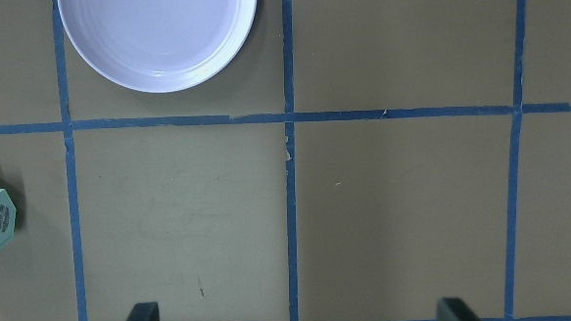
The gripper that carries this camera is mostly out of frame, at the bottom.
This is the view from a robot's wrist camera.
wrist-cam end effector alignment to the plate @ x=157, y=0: 12.2cm to the left / 17.4cm up
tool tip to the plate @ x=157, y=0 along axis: 33.2cm
